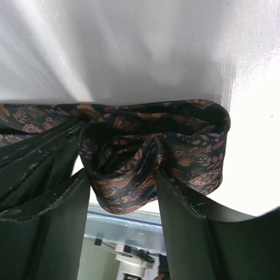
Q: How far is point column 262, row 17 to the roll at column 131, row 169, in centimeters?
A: 9.8cm
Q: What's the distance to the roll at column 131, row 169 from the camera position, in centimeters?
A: 12.8cm
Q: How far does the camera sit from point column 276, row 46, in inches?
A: 4.4in
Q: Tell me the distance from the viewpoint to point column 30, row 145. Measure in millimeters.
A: 124mm
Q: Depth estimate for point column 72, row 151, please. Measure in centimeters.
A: 15.8cm
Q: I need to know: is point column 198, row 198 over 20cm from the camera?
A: no
